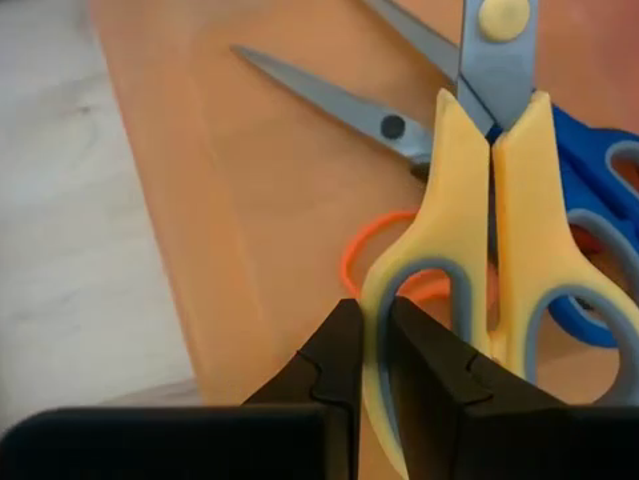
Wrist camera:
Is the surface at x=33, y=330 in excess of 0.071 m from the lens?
yep

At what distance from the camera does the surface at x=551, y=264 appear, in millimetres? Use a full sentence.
From the lens, the surface at x=551, y=264 is about 99 mm away.

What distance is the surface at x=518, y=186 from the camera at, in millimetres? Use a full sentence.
The depth of the surface at x=518, y=186 is 99 mm.

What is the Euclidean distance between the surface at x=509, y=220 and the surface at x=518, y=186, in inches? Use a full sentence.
The distance from the surface at x=509, y=220 to the surface at x=518, y=186 is 0.3 in.

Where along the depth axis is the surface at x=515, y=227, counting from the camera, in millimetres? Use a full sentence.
The distance from the camera to the surface at x=515, y=227 is 99 mm.

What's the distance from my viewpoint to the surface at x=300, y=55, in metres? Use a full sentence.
The surface at x=300, y=55 has a depth from the camera of 0.184 m.

